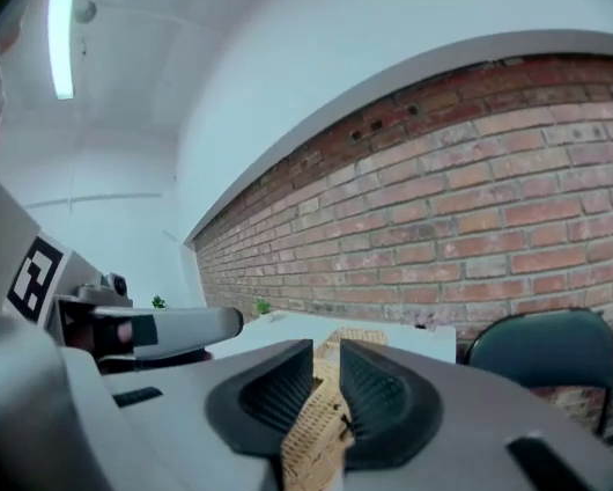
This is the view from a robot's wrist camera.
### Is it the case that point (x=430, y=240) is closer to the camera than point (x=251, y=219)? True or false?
True.

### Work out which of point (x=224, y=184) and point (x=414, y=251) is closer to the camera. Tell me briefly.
Going with point (x=414, y=251).

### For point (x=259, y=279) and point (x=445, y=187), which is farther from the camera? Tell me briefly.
Looks like point (x=259, y=279).

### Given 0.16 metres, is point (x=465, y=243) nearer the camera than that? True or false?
False.

